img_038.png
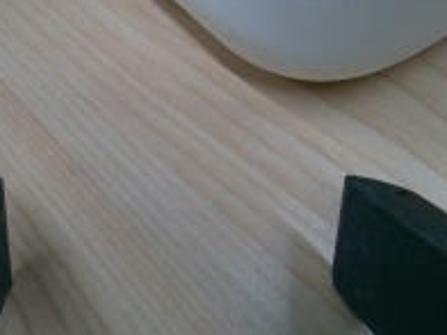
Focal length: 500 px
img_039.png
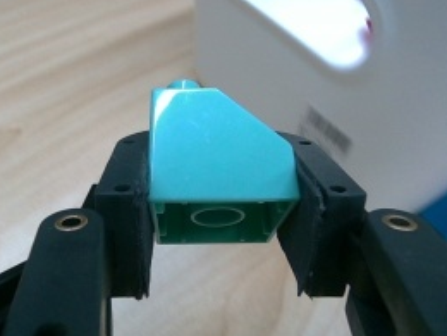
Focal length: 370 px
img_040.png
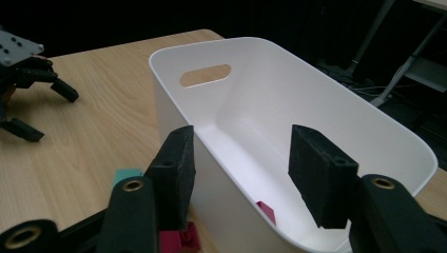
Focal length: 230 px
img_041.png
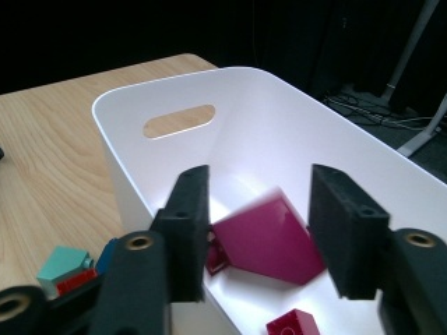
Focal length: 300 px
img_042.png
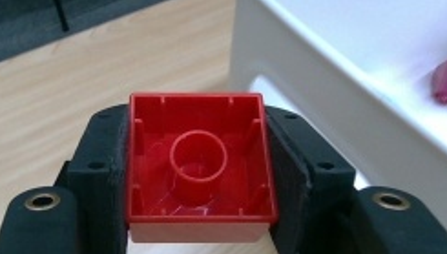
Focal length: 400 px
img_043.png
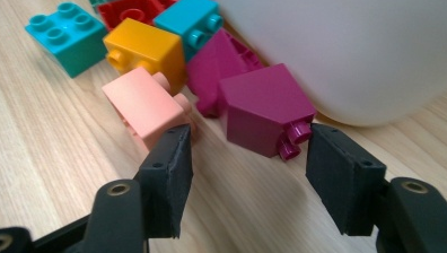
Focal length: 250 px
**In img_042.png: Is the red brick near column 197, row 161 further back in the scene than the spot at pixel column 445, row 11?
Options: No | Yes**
No

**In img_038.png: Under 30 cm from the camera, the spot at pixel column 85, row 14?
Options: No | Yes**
Yes

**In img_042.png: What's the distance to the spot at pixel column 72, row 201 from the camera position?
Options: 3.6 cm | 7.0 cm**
7.0 cm

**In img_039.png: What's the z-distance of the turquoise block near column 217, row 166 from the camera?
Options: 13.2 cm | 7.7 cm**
7.7 cm

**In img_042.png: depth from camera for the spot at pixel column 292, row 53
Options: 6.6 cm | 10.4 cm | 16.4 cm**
16.4 cm

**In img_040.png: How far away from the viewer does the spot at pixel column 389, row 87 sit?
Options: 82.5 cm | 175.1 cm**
175.1 cm

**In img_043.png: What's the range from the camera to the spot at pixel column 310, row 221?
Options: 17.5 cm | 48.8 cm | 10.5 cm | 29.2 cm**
10.5 cm

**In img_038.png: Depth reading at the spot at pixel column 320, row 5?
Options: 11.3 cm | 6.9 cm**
11.3 cm

